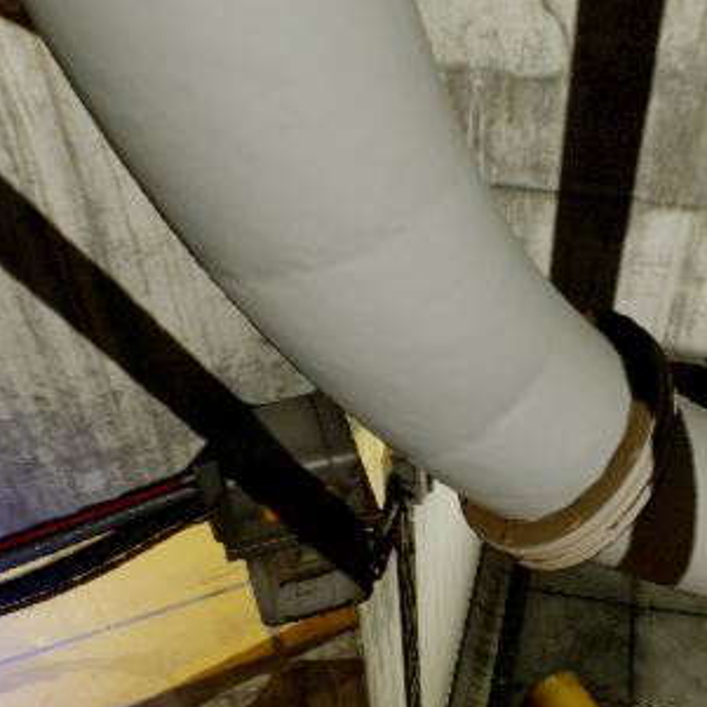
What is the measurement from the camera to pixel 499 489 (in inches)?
61.4

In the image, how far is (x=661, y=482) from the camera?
162cm

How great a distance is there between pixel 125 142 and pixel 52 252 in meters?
1.30

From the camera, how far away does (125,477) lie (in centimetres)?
281

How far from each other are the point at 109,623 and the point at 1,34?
215 cm

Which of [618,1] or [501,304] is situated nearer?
[501,304]

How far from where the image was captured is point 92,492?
2.80m

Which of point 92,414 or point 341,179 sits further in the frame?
point 92,414

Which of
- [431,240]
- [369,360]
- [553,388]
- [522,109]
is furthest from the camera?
[522,109]

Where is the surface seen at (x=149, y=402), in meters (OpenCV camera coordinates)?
(-0.64, 0.18, 2.67)

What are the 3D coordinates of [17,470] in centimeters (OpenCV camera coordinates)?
(-104, 40, 267)

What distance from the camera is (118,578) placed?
10.0ft

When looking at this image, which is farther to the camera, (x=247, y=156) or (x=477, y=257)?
(x=477, y=257)

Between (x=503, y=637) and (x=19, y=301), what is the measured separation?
8.52 meters

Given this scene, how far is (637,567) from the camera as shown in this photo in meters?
1.77

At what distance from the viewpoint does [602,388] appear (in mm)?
1526

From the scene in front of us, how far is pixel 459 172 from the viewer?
4.05ft

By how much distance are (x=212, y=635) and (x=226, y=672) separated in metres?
0.31

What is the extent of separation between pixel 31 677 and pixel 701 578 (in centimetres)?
267

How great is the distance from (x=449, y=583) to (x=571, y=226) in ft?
17.9

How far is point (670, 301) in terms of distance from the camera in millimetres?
2111

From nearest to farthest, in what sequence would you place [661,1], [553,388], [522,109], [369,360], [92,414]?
[369,360]
[553,388]
[661,1]
[522,109]
[92,414]

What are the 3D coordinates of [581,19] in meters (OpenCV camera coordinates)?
(0.55, -0.79, 1.80)
